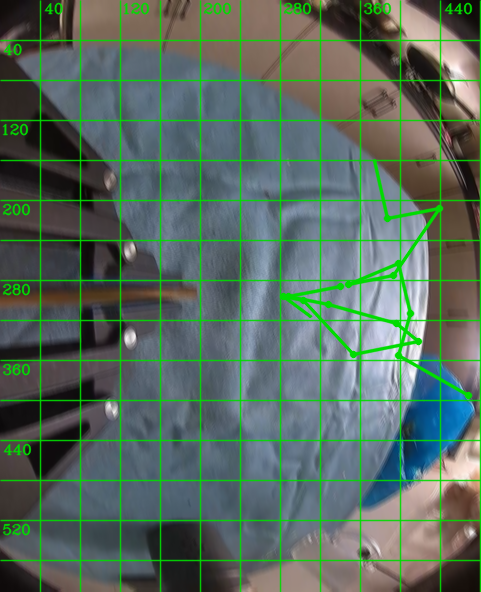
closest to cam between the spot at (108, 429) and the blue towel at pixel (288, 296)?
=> the spot at (108, 429)
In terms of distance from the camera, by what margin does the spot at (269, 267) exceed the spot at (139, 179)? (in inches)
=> about 1.4in
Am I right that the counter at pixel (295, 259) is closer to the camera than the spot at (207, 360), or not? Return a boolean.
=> false
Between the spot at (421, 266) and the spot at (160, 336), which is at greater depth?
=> the spot at (421, 266)
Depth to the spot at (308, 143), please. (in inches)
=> about 6.8in
